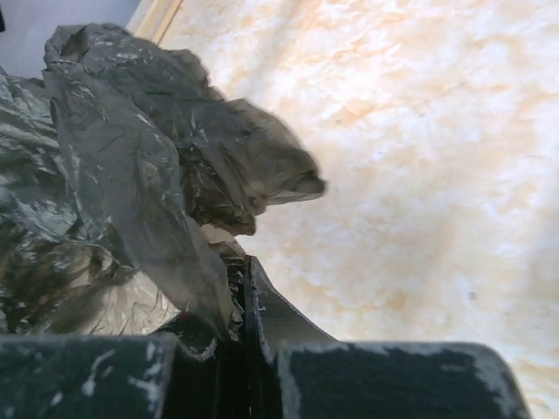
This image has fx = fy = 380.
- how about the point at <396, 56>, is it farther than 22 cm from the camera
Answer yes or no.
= Yes.
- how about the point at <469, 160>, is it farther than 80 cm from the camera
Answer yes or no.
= No.
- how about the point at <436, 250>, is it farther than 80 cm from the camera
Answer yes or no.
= No.
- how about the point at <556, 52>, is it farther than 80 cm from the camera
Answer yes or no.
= No.
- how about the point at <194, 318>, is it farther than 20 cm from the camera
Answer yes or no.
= No.
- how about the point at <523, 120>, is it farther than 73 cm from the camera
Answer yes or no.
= No.
